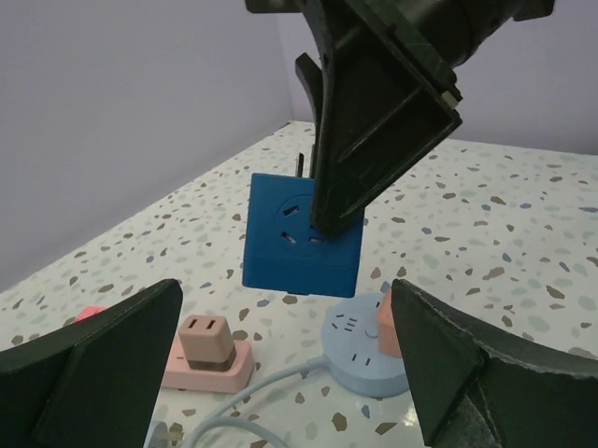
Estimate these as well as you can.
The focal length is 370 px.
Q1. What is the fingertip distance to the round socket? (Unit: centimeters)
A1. 21.3

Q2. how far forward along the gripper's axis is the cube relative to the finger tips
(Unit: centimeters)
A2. 3.5

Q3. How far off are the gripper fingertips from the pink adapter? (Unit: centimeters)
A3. 19.7

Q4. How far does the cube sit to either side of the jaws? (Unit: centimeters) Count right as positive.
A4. 0.7

